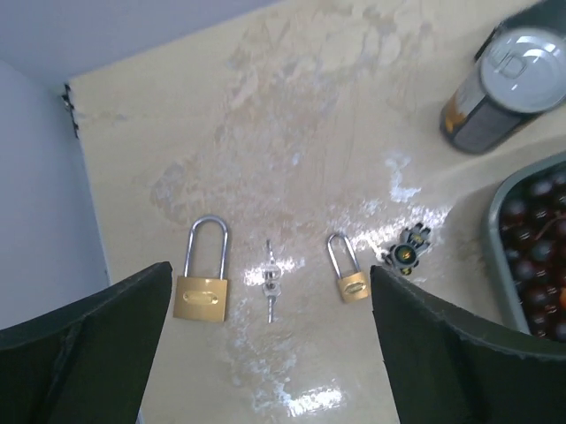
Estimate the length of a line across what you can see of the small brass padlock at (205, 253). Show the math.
True size ~ 11.6 cm
Endpoints: (198, 320), (209, 215)
Apparent size = sqrt((209 - 198)**2 + (320 - 215)**2) = 106 px
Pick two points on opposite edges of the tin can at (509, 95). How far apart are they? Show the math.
True size ~ 6.9 cm
Endpoints: (482, 54), (527, 123)
Apparent size = sqrt((527 - 482)**2 + (123 - 54)**2) = 82 px
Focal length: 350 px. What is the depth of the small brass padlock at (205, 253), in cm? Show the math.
Depth = focal length * true size / apparent size = 350 * 11.6 / 106 = 38.3 cm
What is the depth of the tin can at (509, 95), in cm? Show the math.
Depth = focal length * true size / apparent size = 350 * 6.9 / 82 = 29.5 cm
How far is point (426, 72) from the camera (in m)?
0.398
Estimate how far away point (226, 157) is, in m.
0.405
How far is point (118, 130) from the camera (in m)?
0.426
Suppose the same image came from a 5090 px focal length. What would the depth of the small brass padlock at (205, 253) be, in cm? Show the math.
Depth = focal length * true size / apparent size = 5090 * 11.6 / 106 = 557.0 cm
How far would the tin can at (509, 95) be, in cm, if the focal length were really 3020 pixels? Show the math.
Depth = focal length * true size / apparent size = 3020 * 6.9 / 82 = 254.1 cm
